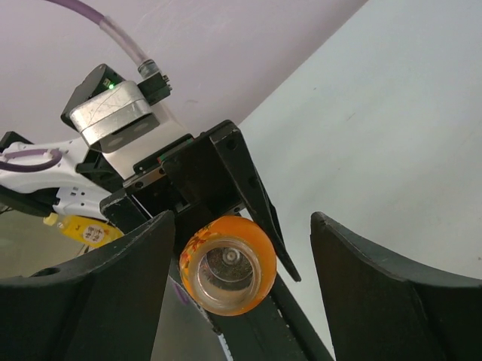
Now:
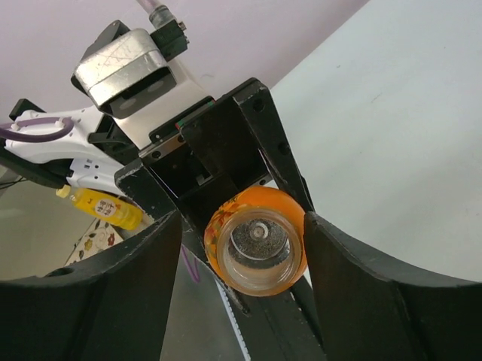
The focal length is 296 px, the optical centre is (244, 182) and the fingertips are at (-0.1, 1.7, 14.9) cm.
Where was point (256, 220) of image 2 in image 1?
[226, 247]
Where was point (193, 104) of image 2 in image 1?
[174, 140]
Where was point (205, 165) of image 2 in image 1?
[183, 194]
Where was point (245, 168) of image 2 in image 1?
[220, 196]
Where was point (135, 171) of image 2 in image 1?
[119, 200]
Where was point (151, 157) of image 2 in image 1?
[134, 187]
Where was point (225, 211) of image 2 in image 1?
[199, 238]
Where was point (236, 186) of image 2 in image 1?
[211, 213]
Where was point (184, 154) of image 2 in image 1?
[165, 184]
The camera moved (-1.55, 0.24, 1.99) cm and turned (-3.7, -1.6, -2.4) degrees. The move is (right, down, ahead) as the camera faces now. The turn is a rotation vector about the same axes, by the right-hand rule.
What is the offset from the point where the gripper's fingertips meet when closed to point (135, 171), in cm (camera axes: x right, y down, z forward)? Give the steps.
Match in image 1: (119, 200)
Lens distortion: too large to triangulate
Estimated depth ≈ 17.9 cm
Right of the camera = (x − centre x) × depth / focal length = (135 − 244) × 17.9 / 296 = -6.6 cm
Down from the camera = (y − centre y) × depth / focal length = (171 − 182) × 17.9 / 296 = -0.7 cm
Offset = (right, down, depth) − fingertips = (-6.6, -0.7, 17.9) − (-0.1, 1.7, 14.9) = (-6.5, -2.4, 3.0) cm
Between the fingers? no
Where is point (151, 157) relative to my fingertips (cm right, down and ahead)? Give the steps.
Match in image 1: (134, 187)
Lens distortion: too large to triangulate
Estimated depth ≈ 18.9 cm
Right of the camera = (x − centre x) × depth / focal length = (151 − 244) × 18.9 / 296 = -5.9 cm
Down from the camera = (y − centre y) × depth / focal length = (157 − 182) × 18.9 / 296 = -1.6 cm
Offset = (right, down, depth) − fingertips = (-5.9, -1.6, 18.9) − (-0.1, 1.7, 14.9) = (-5.8, -3.3, 4.0) cm
Between the fingers? no
